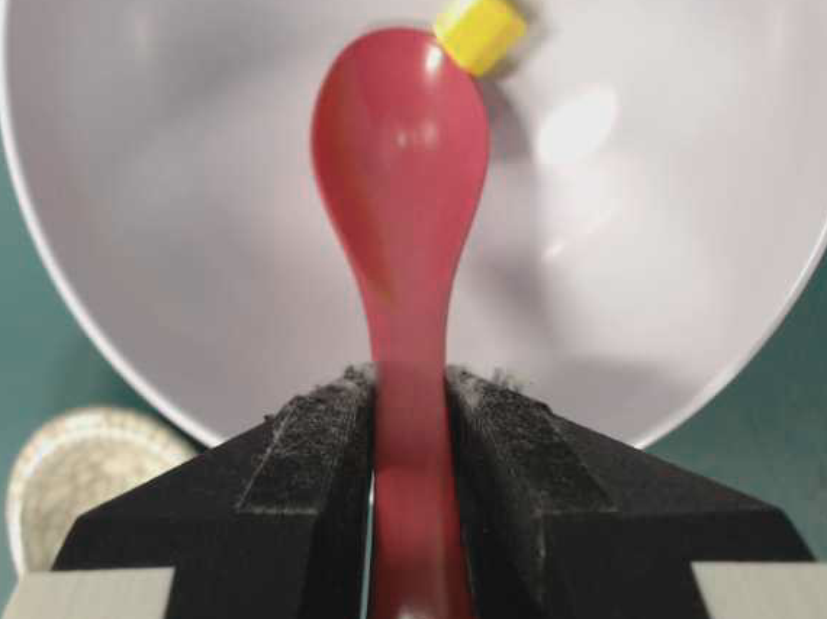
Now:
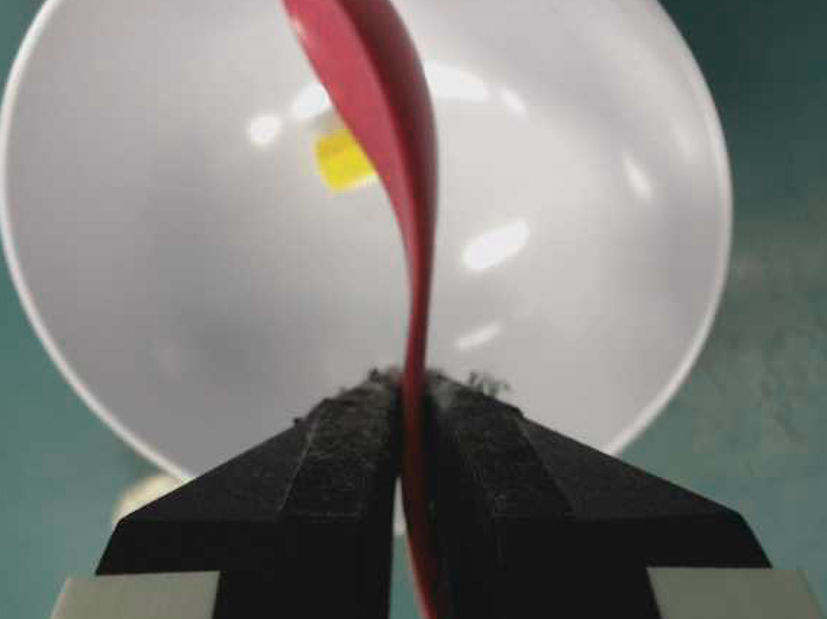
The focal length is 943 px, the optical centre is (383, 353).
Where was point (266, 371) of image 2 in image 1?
[250, 275]
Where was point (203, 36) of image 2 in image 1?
out of view
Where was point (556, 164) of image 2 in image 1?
[635, 111]
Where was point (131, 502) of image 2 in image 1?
[29, 446]
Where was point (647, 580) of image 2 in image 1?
on the gripper
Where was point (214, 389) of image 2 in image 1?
[186, 268]
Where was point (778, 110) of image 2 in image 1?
out of view
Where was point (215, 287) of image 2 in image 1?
[222, 169]
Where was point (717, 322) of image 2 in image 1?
[763, 371]
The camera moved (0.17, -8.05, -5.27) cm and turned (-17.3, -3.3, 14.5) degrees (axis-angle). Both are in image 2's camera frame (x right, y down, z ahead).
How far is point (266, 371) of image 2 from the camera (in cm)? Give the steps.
Same point in image 1: (250, 275)
Lens distortion: small
Without the rotation = (250, 275) rotated by (17.3, 3.3, -14.5) degrees = (244, 9)
Disparity in y = 9 − 371 = -362 px
Pixels from centre = 9 − 353 = -344 px
Depth = (focal length × move down − pixels from centre × move ahead) ÷ disparity = (943 × (-8.05) − (-344) × (-5.27)) ÷ (-362) = (-7591.15 − 1812.88) ÷ (-362) = -9404.03 ÷ (-362) = 26.0 cm
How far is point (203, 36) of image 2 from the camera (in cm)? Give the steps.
Same point in image 1: out of view, so can't triangulate
Depth by eye ≈ 22.1 cm
